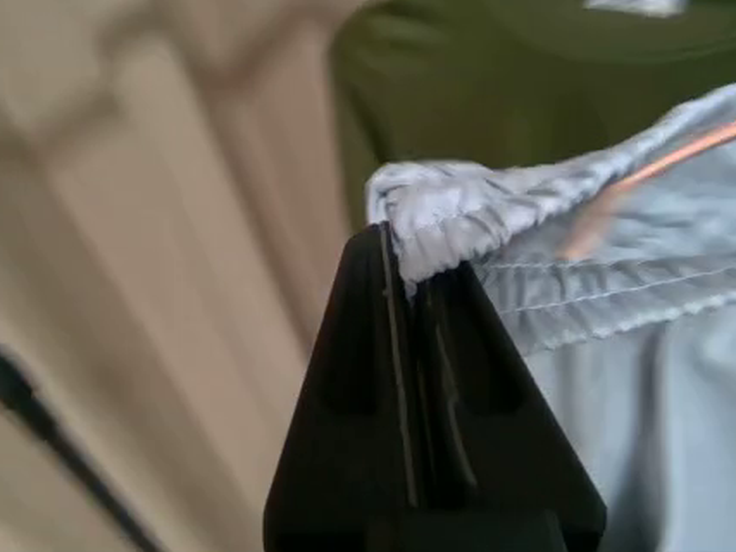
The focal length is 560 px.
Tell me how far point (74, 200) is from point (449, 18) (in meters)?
0.45

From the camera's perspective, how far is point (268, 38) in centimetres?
55.8

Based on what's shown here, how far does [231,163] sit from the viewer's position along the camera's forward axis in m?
0.54

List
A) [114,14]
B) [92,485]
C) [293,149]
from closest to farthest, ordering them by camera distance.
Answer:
[114,14] < [92,485] < [293,149]

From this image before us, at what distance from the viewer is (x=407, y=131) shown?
557 mm

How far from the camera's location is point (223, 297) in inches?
24.65

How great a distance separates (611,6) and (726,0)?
0.241 feet

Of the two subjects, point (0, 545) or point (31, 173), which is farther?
point (0, 545)

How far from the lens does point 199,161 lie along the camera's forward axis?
52.4 centimetres

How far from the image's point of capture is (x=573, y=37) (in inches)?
17.16

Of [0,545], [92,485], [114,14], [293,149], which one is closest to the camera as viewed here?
[114,14]

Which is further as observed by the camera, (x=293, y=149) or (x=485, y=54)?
(x=293, y=149)

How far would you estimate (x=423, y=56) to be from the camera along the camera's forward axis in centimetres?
49.9

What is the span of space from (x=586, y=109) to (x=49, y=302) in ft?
1.91

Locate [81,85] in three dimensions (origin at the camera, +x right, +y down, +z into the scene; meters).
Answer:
(-0.281, -0.187, 0.537)

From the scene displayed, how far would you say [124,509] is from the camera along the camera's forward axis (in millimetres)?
573

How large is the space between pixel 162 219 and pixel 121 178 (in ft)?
0.21

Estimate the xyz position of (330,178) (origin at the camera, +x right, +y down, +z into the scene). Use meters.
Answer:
(-0.047, -0.115, 0.661)

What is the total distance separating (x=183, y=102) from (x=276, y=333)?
290mm

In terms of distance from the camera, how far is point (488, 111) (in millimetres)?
500

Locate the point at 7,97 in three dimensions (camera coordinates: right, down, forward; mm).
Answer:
(-356, -176, 538)

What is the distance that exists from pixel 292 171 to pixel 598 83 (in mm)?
354

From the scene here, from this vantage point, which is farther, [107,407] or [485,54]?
[107,407]
